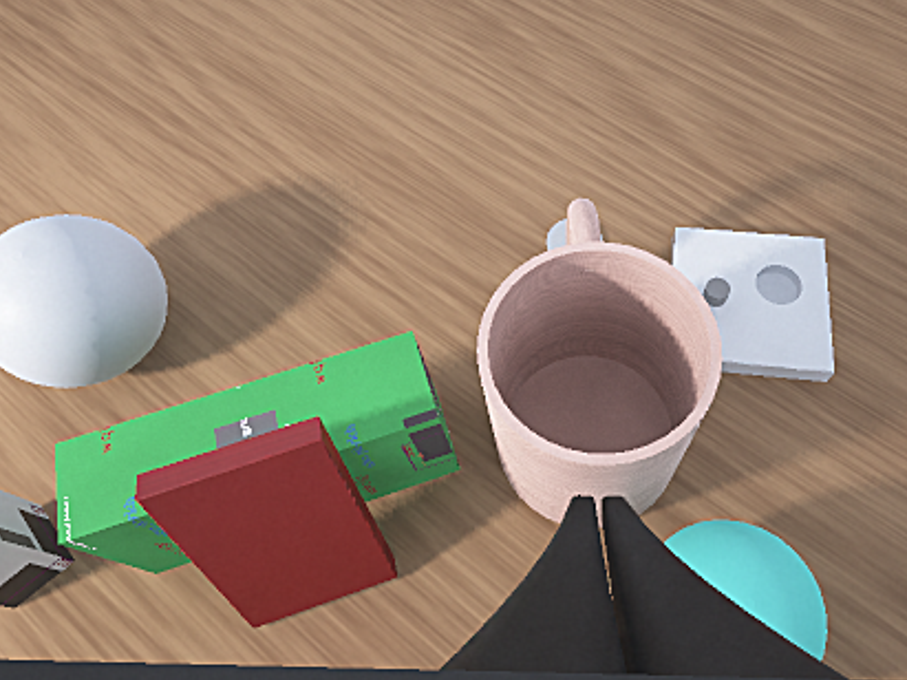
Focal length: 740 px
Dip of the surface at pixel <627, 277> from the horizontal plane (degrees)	90
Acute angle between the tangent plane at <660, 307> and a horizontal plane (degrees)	90
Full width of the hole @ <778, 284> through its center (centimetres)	1.9
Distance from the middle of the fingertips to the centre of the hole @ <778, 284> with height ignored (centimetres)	15.3
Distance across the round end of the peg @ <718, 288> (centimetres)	1.0
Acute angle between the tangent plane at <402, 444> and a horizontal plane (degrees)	90
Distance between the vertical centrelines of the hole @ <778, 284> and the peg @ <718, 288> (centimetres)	2.7
